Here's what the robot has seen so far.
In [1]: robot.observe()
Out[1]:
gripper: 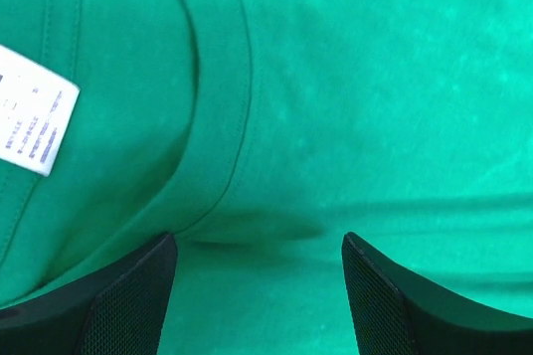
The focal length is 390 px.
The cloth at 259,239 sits 0.012 m from the gripper's fingertips.
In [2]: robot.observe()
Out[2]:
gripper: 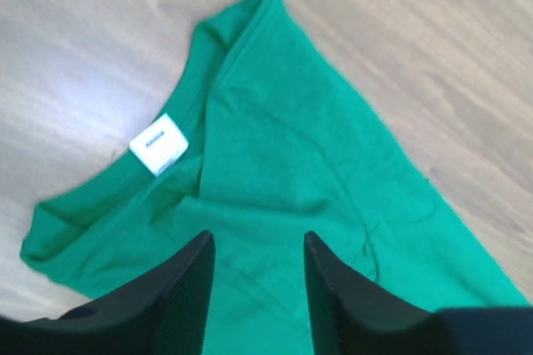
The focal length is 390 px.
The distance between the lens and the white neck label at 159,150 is 0.261 m.
